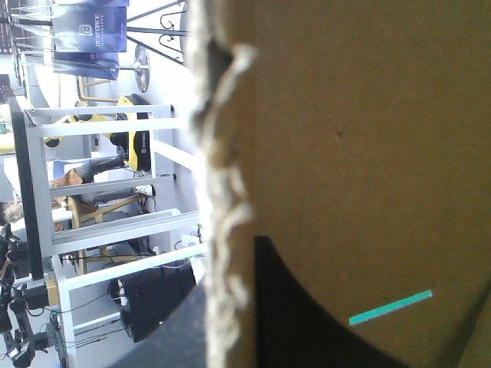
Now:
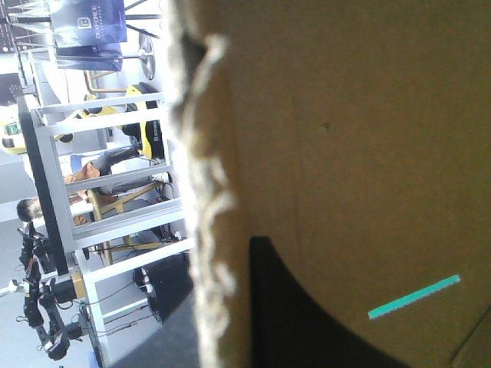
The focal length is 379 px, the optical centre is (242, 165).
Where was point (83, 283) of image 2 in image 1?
[57, 289]
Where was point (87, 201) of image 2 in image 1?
[67, 208]
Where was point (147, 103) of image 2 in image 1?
[138, 114]
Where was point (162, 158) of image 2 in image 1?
[148, 170]
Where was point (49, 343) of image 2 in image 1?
[15, 351]
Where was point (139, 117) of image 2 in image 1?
[129, 127]
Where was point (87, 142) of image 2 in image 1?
[71, 149]
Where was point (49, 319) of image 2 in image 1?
[18, 325]
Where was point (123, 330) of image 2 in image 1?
[92, 344]
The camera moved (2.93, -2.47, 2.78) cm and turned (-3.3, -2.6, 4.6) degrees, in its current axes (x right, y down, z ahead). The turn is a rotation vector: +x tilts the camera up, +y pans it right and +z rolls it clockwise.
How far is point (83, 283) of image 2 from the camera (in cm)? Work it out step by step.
Match in image 1: (57, 289)
Lens distortion: small
Corrected for the turn = (57, 289) rotated by (3.3, 2.6, -4.6) degrees = (90, 276)
Disparity in x = 90 − 83 = 7 px, too small to triangulate
Depth ≈ 212.6 cm
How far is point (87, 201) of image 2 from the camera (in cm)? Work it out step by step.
Match in image 1: (67, 208)
Lens distortion: small
Corrected for the turn = (67, 208) rotated by (3.3, 2.6, -4.6) degrees = (91, 198)
Disparity in x = 91 − 87 = 4 px, too small to triangulate
Depth ≈ 361.0 cm
